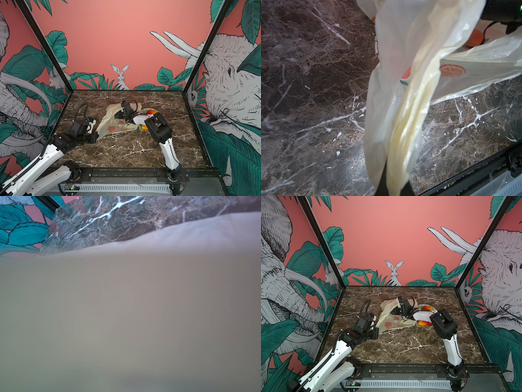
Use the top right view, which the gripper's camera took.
the spot at pixel (296,98) camera distance	19.1 centimeters
camera-to-desk at (308,84) distance	19.7 centimeters
depth reading for the spot at pixel (463,115)	29.4 centimeters
the spot at pixel (307,62) or the spot at pixel (519,110) in front	The spot at pixel (307,62)
farther from camera (the spot at pixel (298,165) vs the spot at pixel (499,114))	The spot at pixel (499,114)
real distance the desk at (308,84) to the spot at pixel (298,165)	12.4 centimeters
camera range to the spot at pixel (280,92)	18.5 centimeters
the spot at pixel (296,98) → the spot at pixel (519,110) length	62.9 centimeters
